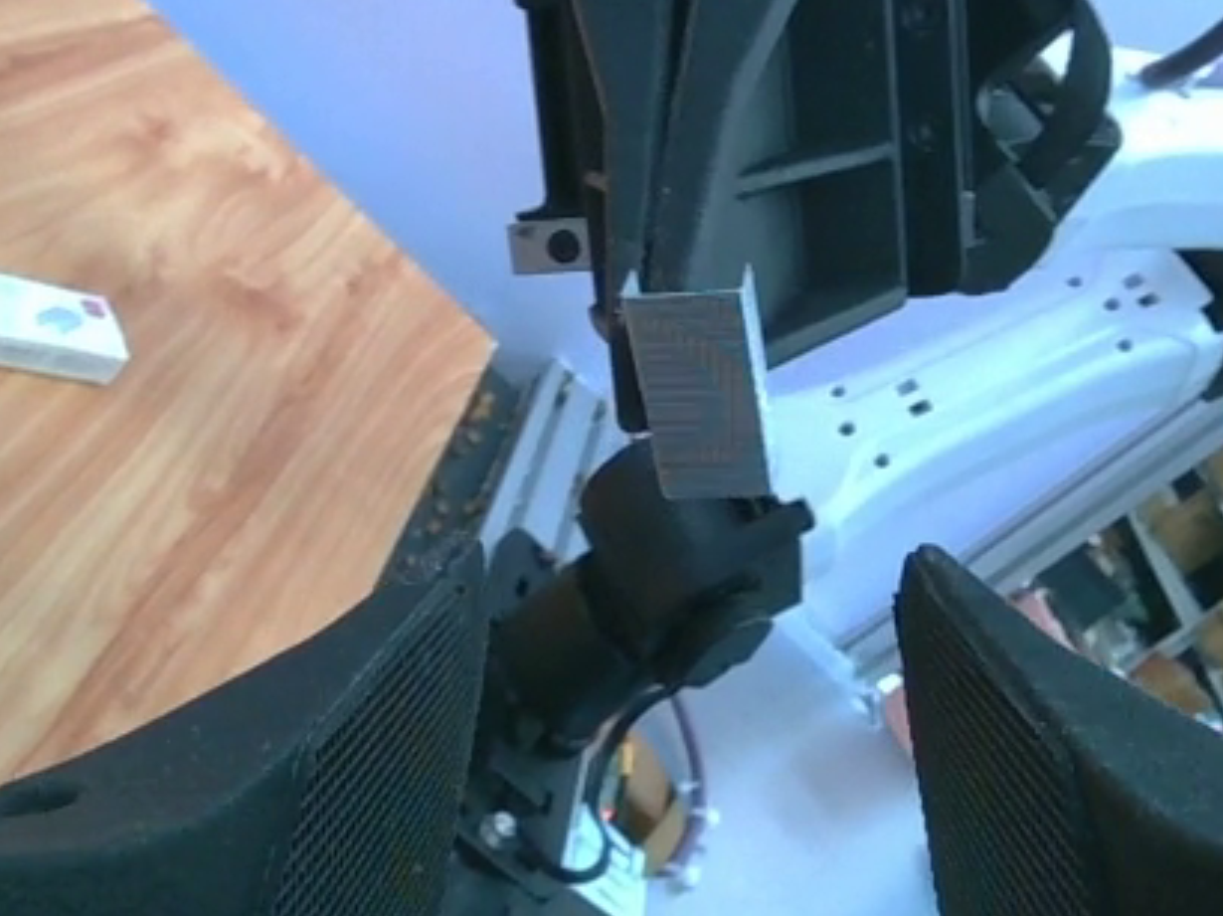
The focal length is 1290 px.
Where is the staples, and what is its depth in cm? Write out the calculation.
Pixel: (696, 386)
Edges: (646, 406), (766, 385)
Span in the image = sqrt((766 - 646)^2 + (406 - 385)^2) = 122 px
True span ≈ 1.3 cm
Distance from the camera = focal length * true span / span in the image = 1290 * 1.3 / 122 = 13.7 cm
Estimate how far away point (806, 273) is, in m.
0.200
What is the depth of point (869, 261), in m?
0.204
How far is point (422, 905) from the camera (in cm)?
11.3
